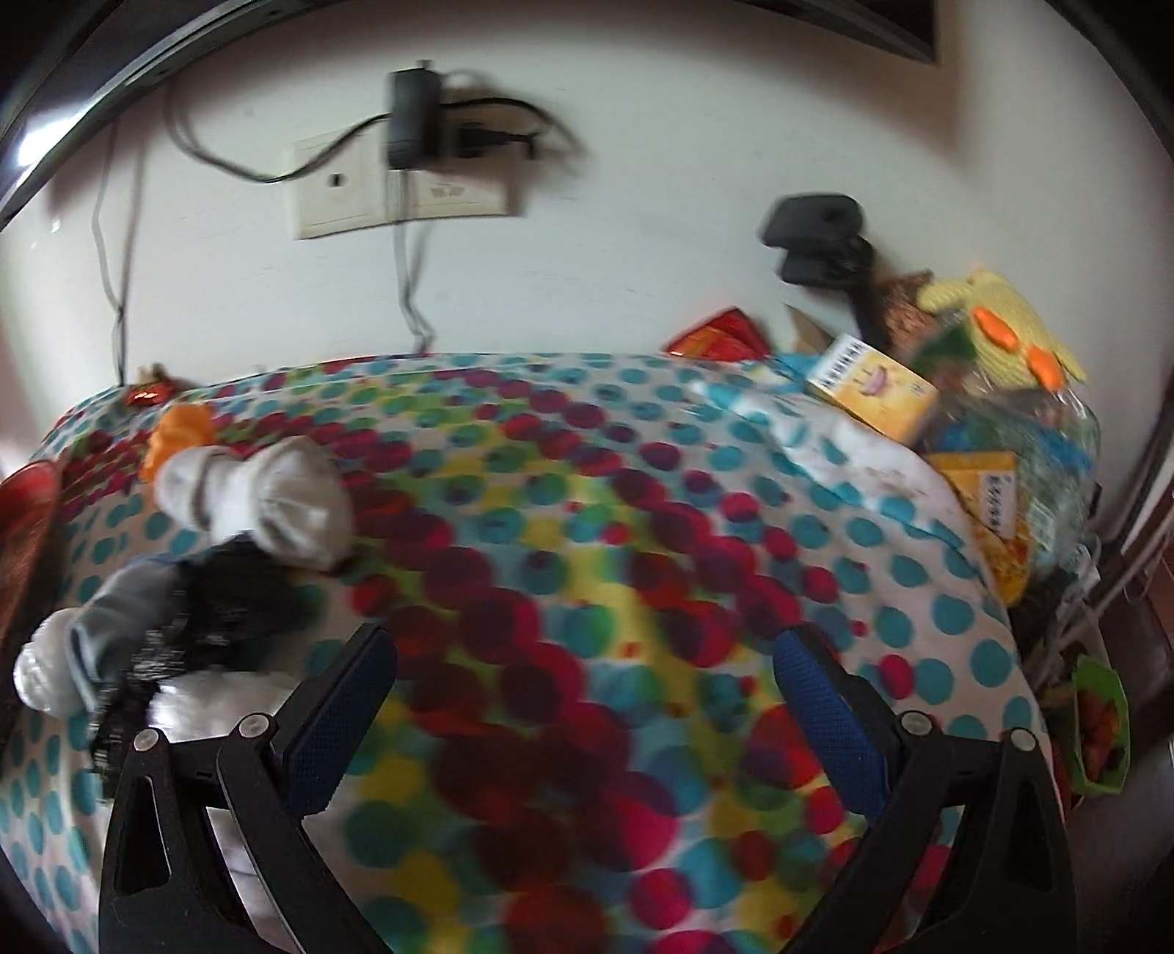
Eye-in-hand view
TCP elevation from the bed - 4.3 centimeters
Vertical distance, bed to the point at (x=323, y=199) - 14.9 centimeters
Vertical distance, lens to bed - 15.7 centimeters
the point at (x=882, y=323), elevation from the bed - 7.4 centimeters
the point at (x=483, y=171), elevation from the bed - 15.3 centimeters
